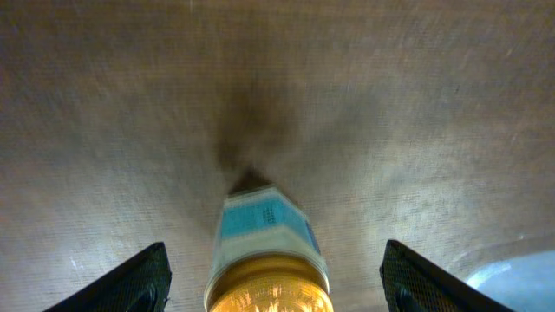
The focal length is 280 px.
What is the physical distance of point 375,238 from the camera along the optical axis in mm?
144

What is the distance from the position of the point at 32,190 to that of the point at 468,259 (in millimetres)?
218

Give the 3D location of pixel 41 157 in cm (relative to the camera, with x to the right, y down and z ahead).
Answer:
(-9.6, 0.0, 11.2)

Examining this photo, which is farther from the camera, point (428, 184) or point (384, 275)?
point (428, 184)

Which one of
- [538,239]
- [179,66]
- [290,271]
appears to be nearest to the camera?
[290,271]

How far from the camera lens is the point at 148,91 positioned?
10.8 cm

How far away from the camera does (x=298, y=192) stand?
130 millimetres

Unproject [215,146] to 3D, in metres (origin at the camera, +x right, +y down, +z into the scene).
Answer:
(-0.026, -0.005, 0.118)

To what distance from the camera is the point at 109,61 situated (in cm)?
10.3

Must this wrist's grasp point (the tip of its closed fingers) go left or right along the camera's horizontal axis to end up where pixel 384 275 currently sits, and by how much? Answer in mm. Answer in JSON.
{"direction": "right", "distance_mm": 37}

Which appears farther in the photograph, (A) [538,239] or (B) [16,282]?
(A) [538,239]

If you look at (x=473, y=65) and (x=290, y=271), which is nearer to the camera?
(x=290, y=271)

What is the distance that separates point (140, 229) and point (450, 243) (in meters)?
0.16

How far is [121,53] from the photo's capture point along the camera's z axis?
10.2 cm

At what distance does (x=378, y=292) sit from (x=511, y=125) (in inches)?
4.29

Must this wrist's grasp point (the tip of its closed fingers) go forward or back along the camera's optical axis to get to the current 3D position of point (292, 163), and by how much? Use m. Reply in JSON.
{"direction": "forward", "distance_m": 0.030}

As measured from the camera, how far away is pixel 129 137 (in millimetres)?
113

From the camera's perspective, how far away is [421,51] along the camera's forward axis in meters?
0.11

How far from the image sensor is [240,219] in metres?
0.11

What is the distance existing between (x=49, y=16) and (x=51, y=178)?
6.3 centimetres

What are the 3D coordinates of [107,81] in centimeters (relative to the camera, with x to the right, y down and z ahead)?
(-6.4, -2.8, 10.5)

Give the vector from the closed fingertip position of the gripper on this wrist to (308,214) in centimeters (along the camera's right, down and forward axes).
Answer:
(1.5, -0.6, 3.9)

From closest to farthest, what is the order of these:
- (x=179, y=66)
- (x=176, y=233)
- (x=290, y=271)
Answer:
1. (x=290, y=271)
2. (x=179, y=66)
3. (x=176, y=233)

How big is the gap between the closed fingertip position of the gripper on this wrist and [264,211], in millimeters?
19

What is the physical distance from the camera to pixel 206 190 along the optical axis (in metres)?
0.12

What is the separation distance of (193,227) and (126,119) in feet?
0.18

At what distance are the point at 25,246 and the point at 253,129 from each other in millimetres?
116
